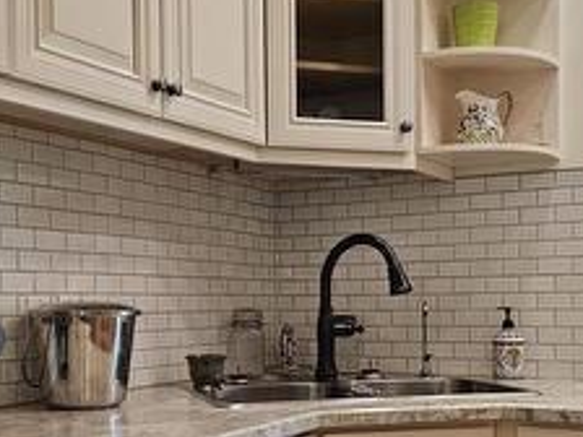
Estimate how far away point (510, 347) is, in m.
2.523
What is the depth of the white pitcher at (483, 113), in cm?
250.2
